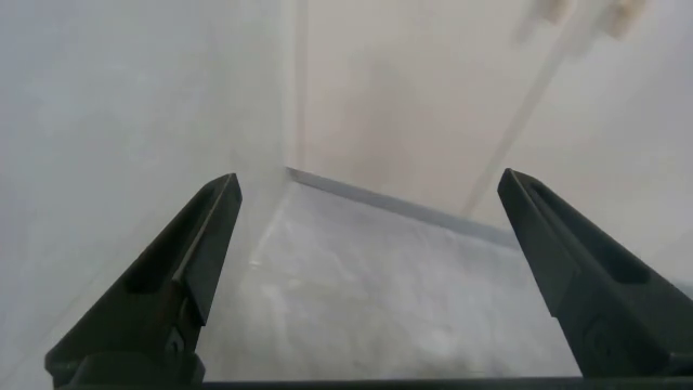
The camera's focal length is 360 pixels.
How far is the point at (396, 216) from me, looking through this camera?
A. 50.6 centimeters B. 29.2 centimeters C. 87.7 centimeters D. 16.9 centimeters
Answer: C
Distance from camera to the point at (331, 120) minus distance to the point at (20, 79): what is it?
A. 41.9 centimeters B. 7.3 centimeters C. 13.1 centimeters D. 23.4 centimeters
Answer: A
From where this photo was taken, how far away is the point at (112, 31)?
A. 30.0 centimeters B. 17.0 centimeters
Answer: A
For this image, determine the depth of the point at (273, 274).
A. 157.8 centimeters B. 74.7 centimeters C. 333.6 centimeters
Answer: B
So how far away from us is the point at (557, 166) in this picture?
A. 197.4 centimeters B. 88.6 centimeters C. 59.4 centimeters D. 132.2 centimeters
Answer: C
